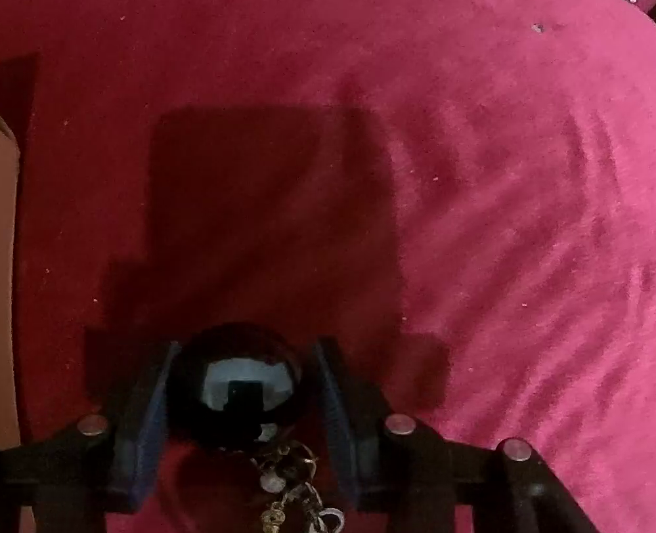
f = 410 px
Q: Which is closer to where the photo was taken from, pixel (566, 226) or pixel (98, 207)?
A: pixel (98, 207)
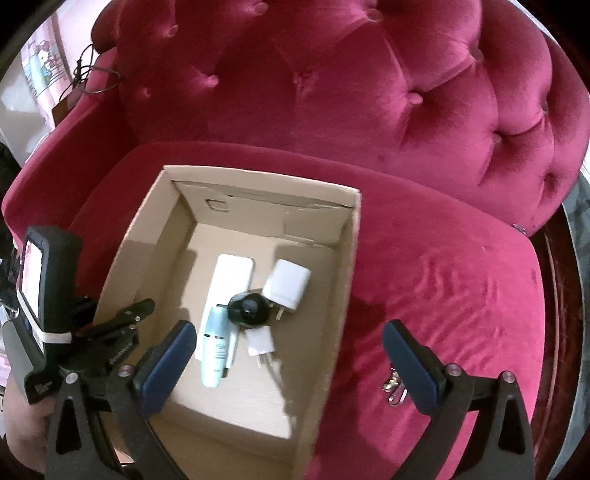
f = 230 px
Q: Which is closer to where the photo was taken from, pixel (281, 177) or pixel (353, 358)?
A: pixel (281, 177)
